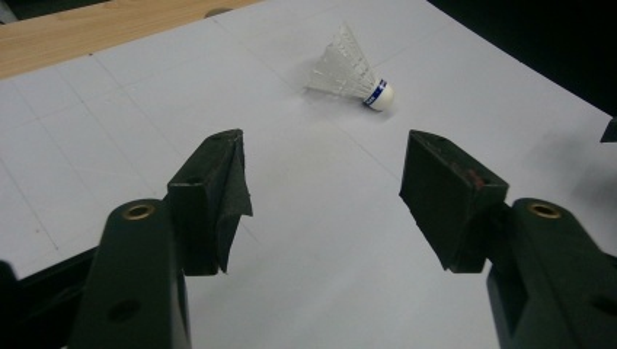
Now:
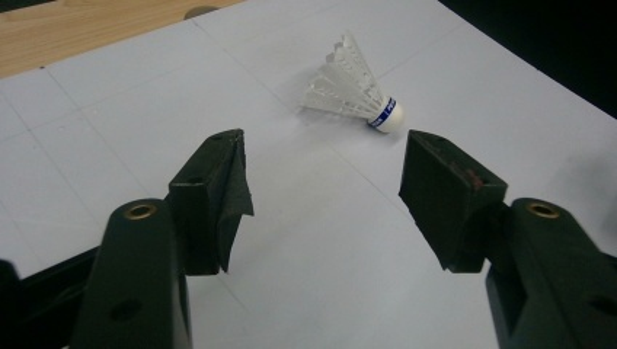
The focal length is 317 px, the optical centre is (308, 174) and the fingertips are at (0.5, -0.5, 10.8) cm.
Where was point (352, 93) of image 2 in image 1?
[349, 76]
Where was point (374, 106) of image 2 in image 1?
[368, 87]
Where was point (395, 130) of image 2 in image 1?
[385, 106]
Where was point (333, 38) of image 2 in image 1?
[334, 32]
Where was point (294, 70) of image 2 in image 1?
[300, 59]
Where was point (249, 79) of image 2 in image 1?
[260, 66]
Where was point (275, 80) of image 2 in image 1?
[283, 67]
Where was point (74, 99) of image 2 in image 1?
[117, 79]
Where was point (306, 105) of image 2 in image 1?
[309, 85]
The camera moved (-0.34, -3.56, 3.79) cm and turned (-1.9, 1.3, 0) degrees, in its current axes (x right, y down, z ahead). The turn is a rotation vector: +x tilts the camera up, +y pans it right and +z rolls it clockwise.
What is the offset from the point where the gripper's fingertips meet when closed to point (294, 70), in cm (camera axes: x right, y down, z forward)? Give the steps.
Match in image 1: (300, 59)
Lens distortion: small
Without the rotation = (300, 59) rotated by (1.9, -1.3, 0) degrees = (293, 47)
Disparity in y = 47 - 70 = -23 px
Pixels from centre = 47 - 174 = -127 px
Depth = (focal length * move down - pixels from centre * move ahead) / disparity = (317 * (-3.56) - (-127) * 3.79) / (-23) = (-1128.52 - (-481.33)) / (-23) = -647.19 / (-23) = 28.1 cm
Right of the camera = (x - centre x) * depth / focal length = (294 - 308) * 28.1 / 317 = -1.2 cm
Down from the camera = (y - centre y) * depth / focal length = (70 - 174) * 28.1 / 317 = -9.2 cm
Offset = (right, down, depth) - fingertips = (-1.2, -9.2, 28.1) - (0.5, -0.5, 10.8) = (-1.7, -8.7, 17.3) cm
Between the fingers? no
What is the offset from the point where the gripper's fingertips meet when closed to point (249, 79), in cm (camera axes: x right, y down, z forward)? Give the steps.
Match in image 1: (260, 66)
Lens distortion: small
Without the rotation = (260, 66) rotated by (1.9, -1.3, 0) degrees = (252, 54)
Disparity in y = 54 - 79 = -25 px
Pixels from centre = 54 - 174 = -120 px
Depth = (focal length * move down - pixels from centre * move ahead) / disparity = (317 * (-3.56) - (-120) * 3.79) / (-25) = (-1128.52 - (-454.8)) / (-25) = -673.72 / (-25) = 26.9 cm
Right of the camera = (x - centre x) * depth / focal length = (249 - 308) * 26.9 / 317 = -5.0 cm
Down from the camera = (y - centre y) * depth / focal length = (79 - 174) * 26.9 / 317 = -8.1 cm
Offset = (right, down, depth) - fingertips = (-5.0, -8.1, 26.9) - (0.5, -0.5, 10.8) = (-5.5, -7.6, 16.1) cm
Between the fingers? no
